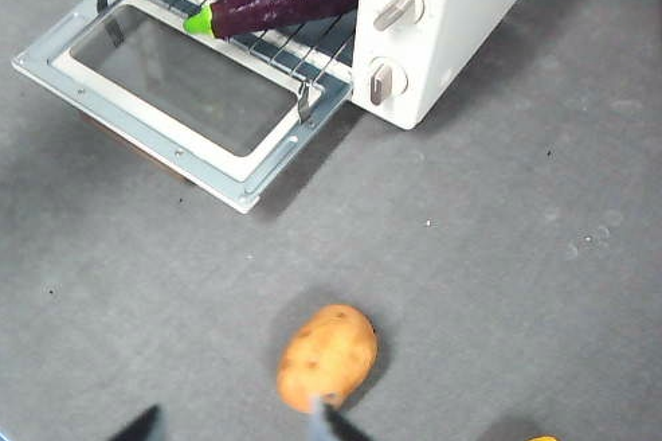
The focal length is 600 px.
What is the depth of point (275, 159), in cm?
52.4
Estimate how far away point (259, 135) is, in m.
0.579
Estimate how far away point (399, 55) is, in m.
0.476
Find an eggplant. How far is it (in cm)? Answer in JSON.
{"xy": [265, 4], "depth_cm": 51.1}
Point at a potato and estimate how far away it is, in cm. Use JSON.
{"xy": [331, 356], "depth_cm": 43.7}
